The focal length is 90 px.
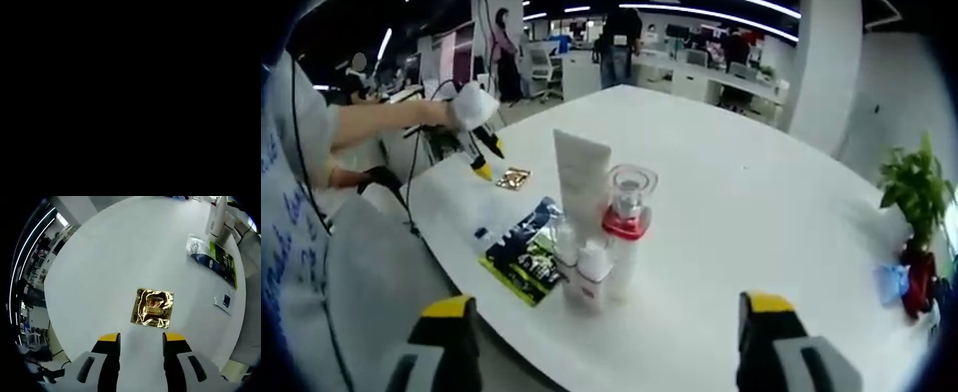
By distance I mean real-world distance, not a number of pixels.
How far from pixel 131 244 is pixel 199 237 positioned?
19.9cm

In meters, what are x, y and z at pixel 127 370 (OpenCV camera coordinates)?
(-0.022, 0.142, 0.119)

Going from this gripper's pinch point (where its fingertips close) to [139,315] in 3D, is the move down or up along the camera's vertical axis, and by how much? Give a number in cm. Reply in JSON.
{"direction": "up", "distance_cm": 1.9}

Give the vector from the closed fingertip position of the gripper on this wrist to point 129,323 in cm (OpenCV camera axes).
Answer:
(-1.5, -0.5, 2.0)

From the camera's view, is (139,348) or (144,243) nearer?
(139,348)

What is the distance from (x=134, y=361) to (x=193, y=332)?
0.115 metres

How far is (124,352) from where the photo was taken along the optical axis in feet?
0.432

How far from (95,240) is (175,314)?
0.364 meters

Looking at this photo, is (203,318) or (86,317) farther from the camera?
(86,317)

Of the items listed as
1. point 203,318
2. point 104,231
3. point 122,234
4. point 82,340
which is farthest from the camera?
point 104,231

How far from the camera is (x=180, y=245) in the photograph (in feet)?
0.530

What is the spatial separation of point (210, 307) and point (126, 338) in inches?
6.42

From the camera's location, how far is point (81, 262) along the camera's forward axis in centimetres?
23.5

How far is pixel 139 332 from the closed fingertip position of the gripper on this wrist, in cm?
1.5

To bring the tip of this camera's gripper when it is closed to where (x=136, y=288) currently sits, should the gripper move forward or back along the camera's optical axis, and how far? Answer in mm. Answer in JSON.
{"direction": "forward", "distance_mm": 34}

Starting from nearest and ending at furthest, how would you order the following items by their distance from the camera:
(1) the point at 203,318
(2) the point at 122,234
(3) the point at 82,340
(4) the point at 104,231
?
1. (1) the point at 203,318
2. (3) the point at 82,340
3. (2) the point at 122,234
4. (4) the point at 104,231

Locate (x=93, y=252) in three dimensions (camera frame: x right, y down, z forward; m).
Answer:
(-0.152, -0.146, 0.230)

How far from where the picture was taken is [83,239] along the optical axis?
1.004ft

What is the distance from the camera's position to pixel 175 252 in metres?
0.159

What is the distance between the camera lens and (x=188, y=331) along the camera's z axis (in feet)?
0.384

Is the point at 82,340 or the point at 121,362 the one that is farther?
the point at 82,340

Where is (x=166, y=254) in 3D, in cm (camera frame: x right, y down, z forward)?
(6.0, -9.1, 16.3)

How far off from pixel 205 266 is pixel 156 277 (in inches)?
4.50

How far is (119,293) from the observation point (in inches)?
6.43

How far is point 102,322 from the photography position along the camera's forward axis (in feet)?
0.512

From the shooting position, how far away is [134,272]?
0.168 m

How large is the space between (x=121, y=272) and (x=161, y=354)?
0.576 feet
